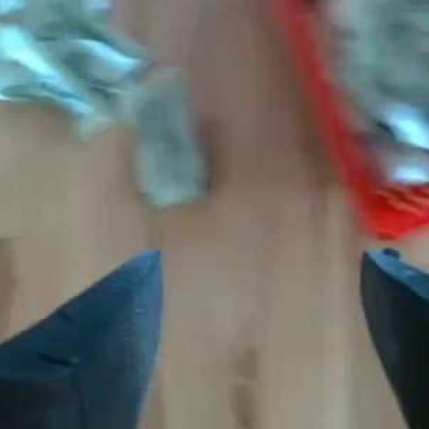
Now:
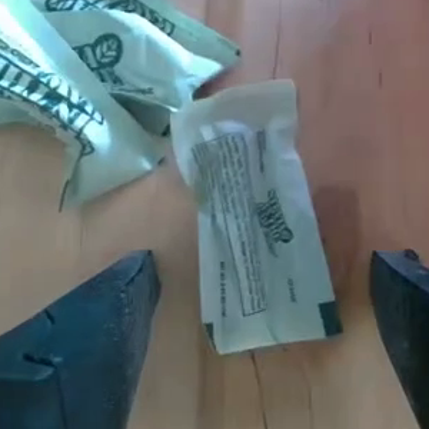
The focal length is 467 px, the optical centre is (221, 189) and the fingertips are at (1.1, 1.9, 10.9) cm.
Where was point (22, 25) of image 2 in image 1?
[39, 59]
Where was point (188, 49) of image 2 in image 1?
[124, 54]
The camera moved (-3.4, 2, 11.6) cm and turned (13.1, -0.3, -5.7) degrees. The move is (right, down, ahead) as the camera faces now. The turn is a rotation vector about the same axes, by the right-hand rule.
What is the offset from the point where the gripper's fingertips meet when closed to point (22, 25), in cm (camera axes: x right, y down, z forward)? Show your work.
In image 1: (39, 59)
Lens distortion: small
With the camera's turn undone = (39, 59) rotated by (-13.1, 0.3, 5.7) degrees = (57, 153)
Parallax in y = 153 - 25 = 128 px
Pixels from centre = 153 - 189 = -36 px
Depth = (focal length * move down - pixels from centre * move ahead) / parallax = (467 * 2 - (-36) * 11.6) / 128 = (934 - (-417.6)) / 128 = 1351.6 / 128 = 10.6 cm
Right of the camera = (x - centre x) * depth / focal length = (22 - 221) * 10.6 / 467 = -4.5 cm
Down from the camera = (y - centre y) * depth / focal length = (25 - 189) * 10.6 / 467 = -3.7 cm
From the fingertips = (right, down, depth) - fingertips = (-4.5, -3.7, 10.6) - (1.1, 1.9, 10.9) = (-5.6, -5.6, -0.3) cm
Between the fingers? no
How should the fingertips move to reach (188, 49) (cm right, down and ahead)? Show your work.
In image 1: (124, 54)
Lens distortion: small
With the camera's turn undone = (124, 54) rotated by (-13.1, 0.3, 5.7) degrees = (139, 156)
Parallax in y = 156 - 49 = 107 px
Pixels from centre = 156 - 189 = -33 px
Depth = (focal length * move down - pixels from centre * move ahead) / parallax = (467 * 2 - (-33) * 11.6) / 107 = (934 - (-382.8)) / 107 = 1316.8 / 107 = 12.3 cm
Right of the camera = (x - centre x) * depth / focal length = (188 - 221) * 12.3 / 467 = -0.9 cm
Down from the camera = (y - centre y) * depth / focal length = (49 - 189) * 12.3 / 467 = -3.7 cm
From the fingertips = (right, down, depth) - fingertips = (-0.9, -3.7, 12.3) - (1.1, 1.9, 10.9) = (-2.0, -5.6, 1.4) cm
Between the fingers? no
